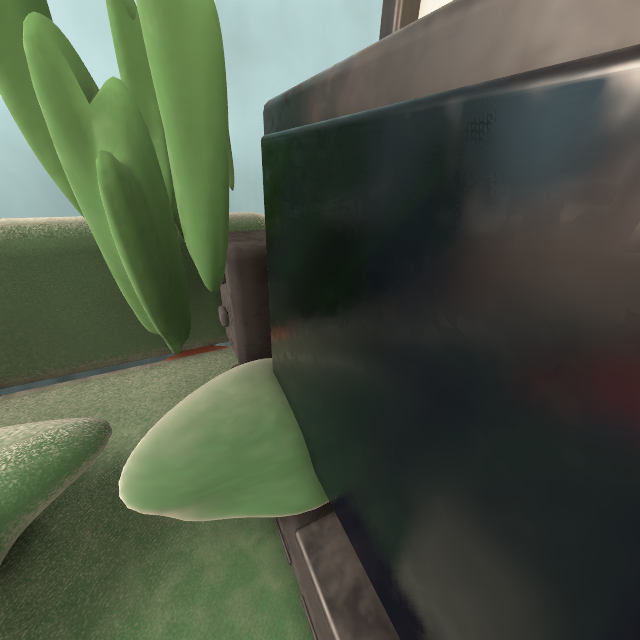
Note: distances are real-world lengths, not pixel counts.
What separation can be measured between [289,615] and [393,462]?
408mm

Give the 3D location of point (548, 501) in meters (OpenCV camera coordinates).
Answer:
(0.132, 0.105, 0.165)

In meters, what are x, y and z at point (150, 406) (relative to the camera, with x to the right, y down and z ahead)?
(-0.520, 0.265, 0.875)

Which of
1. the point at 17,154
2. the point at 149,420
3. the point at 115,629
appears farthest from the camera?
the point at 17,154

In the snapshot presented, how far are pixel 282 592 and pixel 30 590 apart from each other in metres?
0.43

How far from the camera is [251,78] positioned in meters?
1.25

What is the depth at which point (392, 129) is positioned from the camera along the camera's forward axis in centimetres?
21.8

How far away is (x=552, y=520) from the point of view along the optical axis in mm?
164

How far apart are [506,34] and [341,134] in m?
0.14

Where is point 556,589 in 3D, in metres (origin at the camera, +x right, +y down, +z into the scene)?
(0.141, 0.160, 0.170)

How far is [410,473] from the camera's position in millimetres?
278

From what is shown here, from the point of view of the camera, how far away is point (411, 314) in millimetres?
237

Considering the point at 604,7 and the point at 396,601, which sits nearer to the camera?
the point at 604,7

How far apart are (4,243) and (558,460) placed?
1.16m

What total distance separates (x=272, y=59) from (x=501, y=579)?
1.72 metres

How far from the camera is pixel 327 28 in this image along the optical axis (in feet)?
4.24

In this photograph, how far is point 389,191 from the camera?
233mm

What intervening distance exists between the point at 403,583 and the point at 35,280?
1095mm

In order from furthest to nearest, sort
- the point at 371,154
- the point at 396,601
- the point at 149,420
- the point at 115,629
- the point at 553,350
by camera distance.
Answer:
the point at 149,420 → the point at 115,629 → the point at 396,601 → the point at 371,154 → the point at 553,350

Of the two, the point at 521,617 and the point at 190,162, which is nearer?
the point at 521,617

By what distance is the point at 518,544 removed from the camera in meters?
0.19

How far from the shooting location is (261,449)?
0.56m
